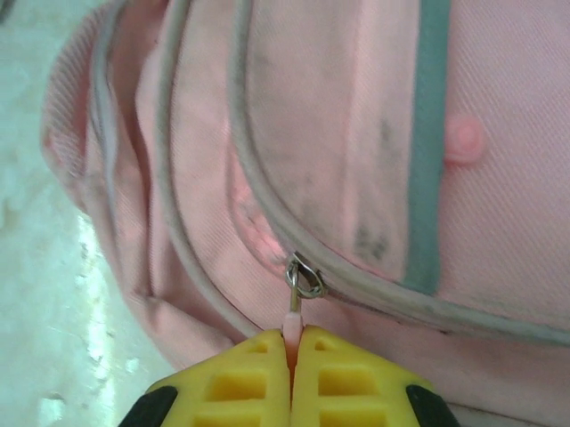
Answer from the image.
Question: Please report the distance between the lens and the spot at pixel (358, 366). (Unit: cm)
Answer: 7.1

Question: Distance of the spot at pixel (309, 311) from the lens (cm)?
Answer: 11.6

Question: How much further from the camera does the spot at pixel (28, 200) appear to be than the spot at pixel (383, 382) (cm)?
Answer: 14.1

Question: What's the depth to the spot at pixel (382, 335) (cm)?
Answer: 11.4

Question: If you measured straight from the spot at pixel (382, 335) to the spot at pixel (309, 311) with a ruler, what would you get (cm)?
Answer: 2.5

